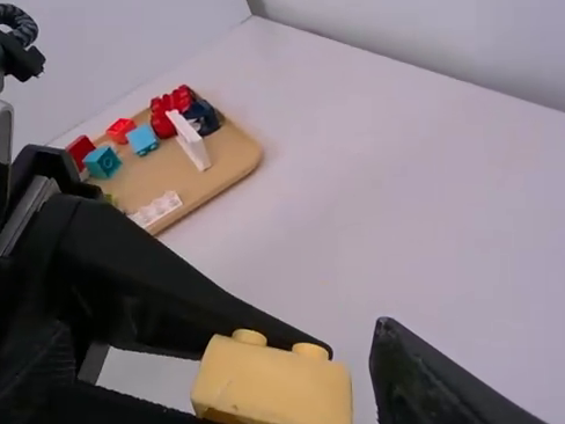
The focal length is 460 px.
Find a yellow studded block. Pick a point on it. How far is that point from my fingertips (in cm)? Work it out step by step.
Where the fingertips would meet: pixel (220, 345), depth ~ 9.5 cm
Yellow studded block: pixel (274, 388), depth ~ 9.4 cm
Forward = object depth - fingertip depth = 9.4 - 9.5 = -0.1 cm
Right of the fingertips ~ 1.1 cm
Down from the fingertips ~ 0.9 cm
Total distance = sqrt(forward**2 + right**2 + down**2) = sqrt((-0.1)**2 + 1.1**2 + 0.9**2) = 1.4 cm
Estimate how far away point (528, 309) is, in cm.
26.8
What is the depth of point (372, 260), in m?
0.339
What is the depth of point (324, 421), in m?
0.089
